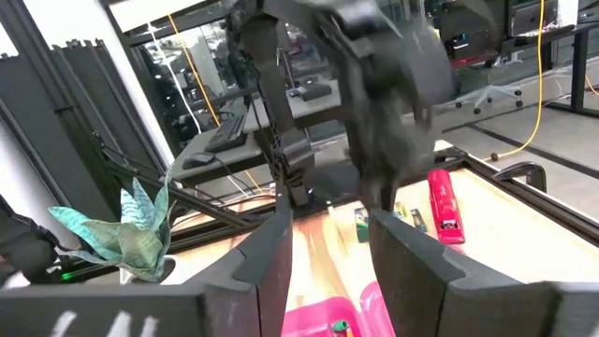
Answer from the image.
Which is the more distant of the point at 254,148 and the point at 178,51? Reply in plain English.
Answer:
The point at 178,51 is further.
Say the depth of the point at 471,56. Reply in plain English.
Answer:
214.1 centimeters or so.
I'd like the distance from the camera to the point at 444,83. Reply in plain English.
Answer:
Looks like 32.0 centimeters.
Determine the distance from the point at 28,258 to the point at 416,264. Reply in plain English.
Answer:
I get 84.1 centimeters.
